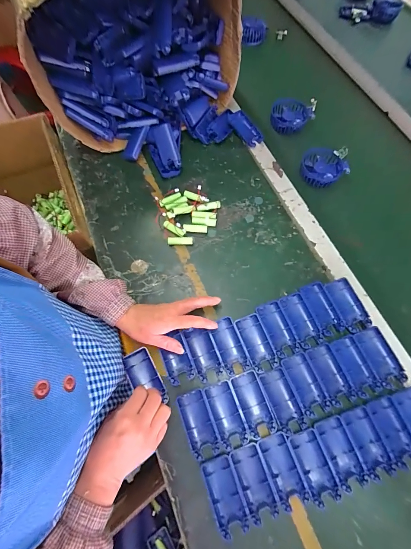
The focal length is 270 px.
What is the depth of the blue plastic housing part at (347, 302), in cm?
48.1
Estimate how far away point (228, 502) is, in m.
0.382
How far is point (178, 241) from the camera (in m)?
0.533
